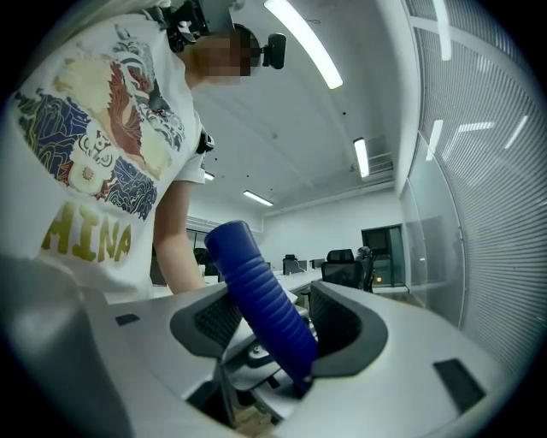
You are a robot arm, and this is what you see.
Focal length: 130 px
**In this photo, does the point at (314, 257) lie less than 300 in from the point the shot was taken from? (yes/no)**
yes

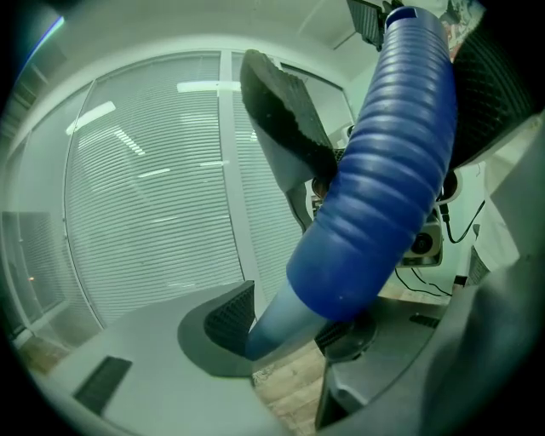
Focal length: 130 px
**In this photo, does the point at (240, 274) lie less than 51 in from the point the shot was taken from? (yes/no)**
yes

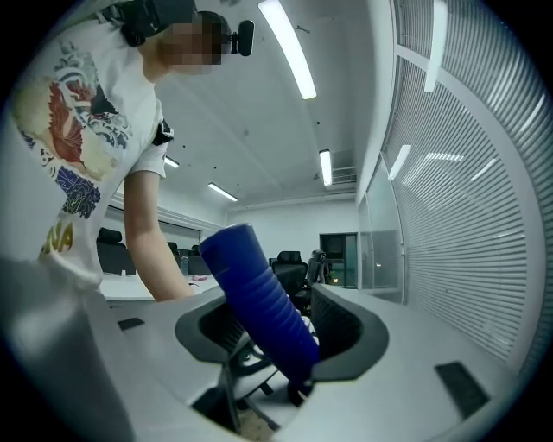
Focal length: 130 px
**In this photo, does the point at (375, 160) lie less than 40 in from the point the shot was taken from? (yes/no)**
no

